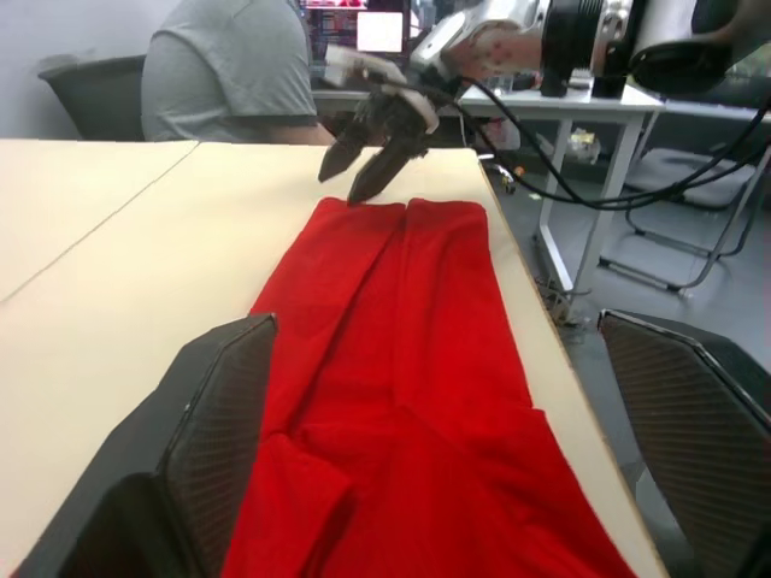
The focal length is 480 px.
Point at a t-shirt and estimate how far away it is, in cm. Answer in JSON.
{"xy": [225, 59], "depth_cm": 86.3}
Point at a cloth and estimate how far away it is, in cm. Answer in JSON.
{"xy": [411, 460], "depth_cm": 21.9}
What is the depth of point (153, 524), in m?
0.057
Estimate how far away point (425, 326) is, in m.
0.308
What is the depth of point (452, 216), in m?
0.456
